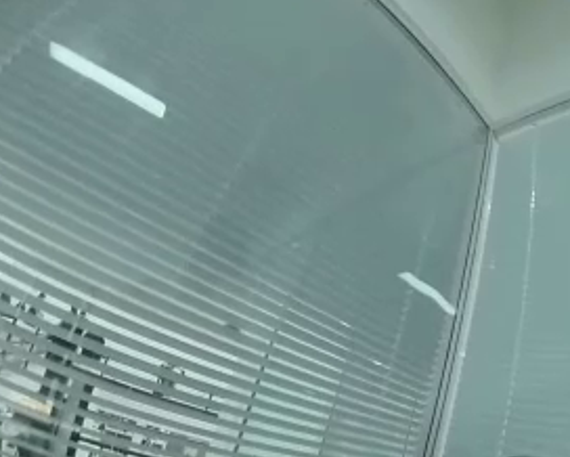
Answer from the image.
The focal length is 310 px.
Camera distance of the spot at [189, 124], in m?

0.548m

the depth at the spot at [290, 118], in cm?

64.3cm

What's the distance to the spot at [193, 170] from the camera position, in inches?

20.9in

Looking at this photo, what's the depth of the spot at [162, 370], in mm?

422mm

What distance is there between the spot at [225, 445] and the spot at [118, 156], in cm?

45.0cm

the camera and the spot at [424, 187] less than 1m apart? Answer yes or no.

yes

